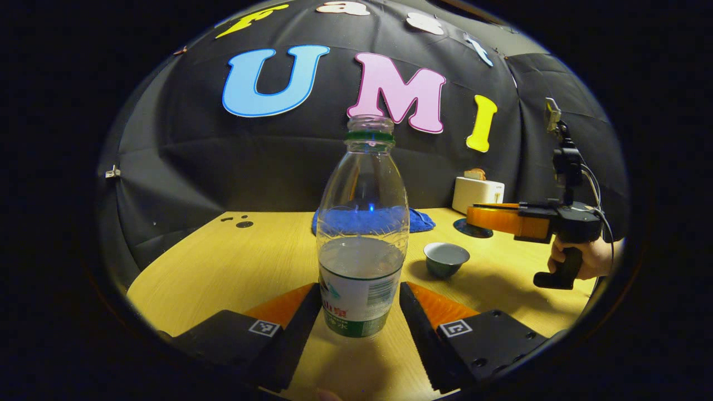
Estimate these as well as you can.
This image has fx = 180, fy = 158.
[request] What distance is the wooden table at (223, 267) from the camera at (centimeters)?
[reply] 24.7 centimeters.
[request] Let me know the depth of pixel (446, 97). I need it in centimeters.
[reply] 50.7 centimeters.
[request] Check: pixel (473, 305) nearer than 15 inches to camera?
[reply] Yes.
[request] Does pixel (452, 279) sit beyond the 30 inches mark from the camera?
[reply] No.
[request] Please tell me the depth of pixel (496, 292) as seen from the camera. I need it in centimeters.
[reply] 21.0 centimeters.
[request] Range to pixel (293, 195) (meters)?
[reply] 0.564 meters.
